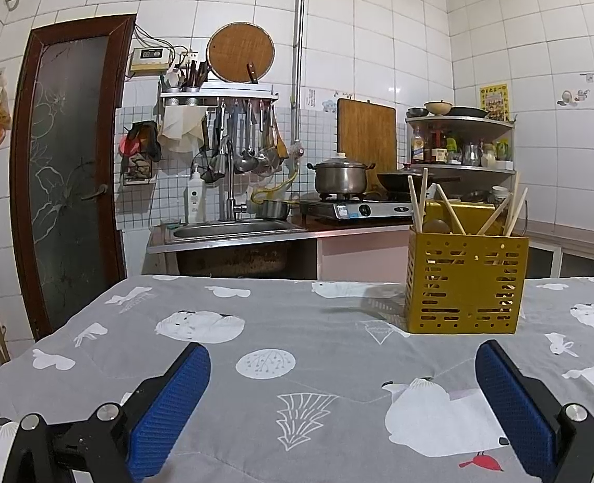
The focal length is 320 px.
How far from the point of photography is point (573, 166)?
4.477 feet

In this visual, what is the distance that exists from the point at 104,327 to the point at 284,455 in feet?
1.026

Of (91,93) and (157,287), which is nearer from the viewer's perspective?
(157,287)

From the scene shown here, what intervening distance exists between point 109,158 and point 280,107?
937 mm

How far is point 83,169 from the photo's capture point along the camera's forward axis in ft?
4.355

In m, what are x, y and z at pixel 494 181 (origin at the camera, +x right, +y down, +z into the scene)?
(1.342, -0.430, 1.904)

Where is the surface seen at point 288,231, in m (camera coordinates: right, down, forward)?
(-0.032, -0.039, 1.186)

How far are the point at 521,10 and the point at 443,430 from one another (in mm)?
2584

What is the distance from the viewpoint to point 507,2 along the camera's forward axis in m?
1.487

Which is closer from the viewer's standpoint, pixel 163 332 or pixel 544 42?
pixel 163 332

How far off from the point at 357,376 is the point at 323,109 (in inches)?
67.84

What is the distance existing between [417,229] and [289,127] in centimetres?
148.8

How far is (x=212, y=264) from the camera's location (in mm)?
1149

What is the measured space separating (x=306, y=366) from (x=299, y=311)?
0.142 m

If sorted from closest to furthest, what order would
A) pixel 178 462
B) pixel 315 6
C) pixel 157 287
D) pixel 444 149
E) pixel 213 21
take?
1. pixel 178 462
2. pixel 157 287
3. pixel 213 21
4. pixel 315 6
5. pixel 444 149

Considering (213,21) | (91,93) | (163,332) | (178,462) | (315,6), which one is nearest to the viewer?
(178,462)

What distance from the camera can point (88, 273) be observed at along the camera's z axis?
4.638 ft

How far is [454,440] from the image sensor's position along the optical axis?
0.188 metres

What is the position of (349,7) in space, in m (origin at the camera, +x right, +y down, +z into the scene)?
(0.284, -1.548, 1.702)

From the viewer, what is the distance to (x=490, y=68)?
5.887 ft

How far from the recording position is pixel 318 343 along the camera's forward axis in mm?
363

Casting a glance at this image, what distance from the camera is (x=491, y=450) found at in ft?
0.548

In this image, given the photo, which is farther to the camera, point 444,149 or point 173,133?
point 444,149
